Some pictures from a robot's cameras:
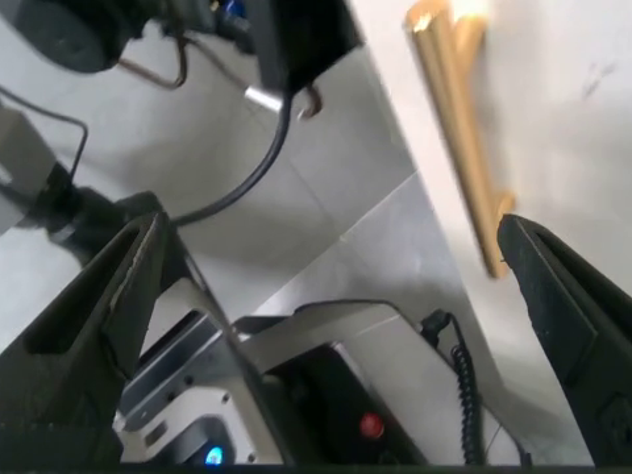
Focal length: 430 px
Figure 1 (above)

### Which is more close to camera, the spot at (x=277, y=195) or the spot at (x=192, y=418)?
The spot at (x=192, y=418).

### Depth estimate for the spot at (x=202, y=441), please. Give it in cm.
37.9 centimetres.

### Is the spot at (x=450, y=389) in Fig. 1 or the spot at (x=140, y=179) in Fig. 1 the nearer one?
The spot at (x=450, y=389) in Fig. 1.

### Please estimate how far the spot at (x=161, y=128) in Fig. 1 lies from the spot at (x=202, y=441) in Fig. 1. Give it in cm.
48.2 centimetres.

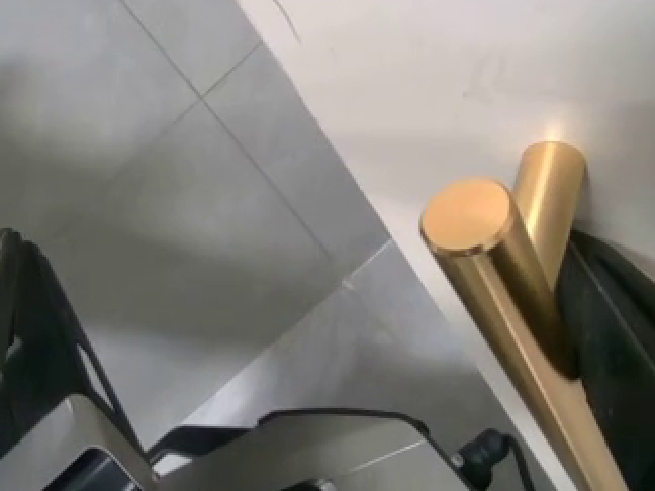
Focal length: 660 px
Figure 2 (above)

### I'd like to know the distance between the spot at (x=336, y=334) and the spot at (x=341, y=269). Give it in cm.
9.1 centimetres.

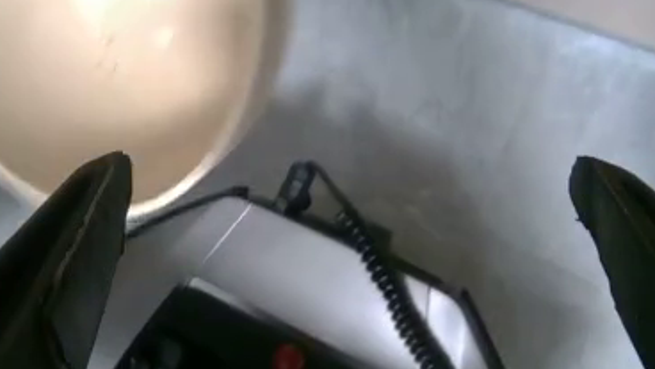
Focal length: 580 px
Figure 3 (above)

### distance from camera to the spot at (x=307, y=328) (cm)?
52.3 centimetres.

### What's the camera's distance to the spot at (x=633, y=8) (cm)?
54.0 centimetres.

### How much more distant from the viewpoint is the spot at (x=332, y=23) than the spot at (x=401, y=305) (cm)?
26.2 centimetres.

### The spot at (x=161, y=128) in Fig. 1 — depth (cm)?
67.4 centimetres.

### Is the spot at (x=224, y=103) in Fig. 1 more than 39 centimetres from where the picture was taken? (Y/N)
Y.

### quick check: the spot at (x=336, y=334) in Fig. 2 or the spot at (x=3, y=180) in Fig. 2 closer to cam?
The spot at (x=3, y=180) in Fig. 2.

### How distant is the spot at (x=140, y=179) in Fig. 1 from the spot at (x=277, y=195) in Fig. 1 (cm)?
25.6 centimetres.

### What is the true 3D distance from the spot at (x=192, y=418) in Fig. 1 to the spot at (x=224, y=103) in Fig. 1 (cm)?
48.7 centimetres.

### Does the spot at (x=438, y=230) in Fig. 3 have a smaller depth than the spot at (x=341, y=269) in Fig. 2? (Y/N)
Y.

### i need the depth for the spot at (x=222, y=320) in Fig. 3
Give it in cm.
54.8 centimetres.

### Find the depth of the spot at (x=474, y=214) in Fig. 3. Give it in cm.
71.6 centimetres.

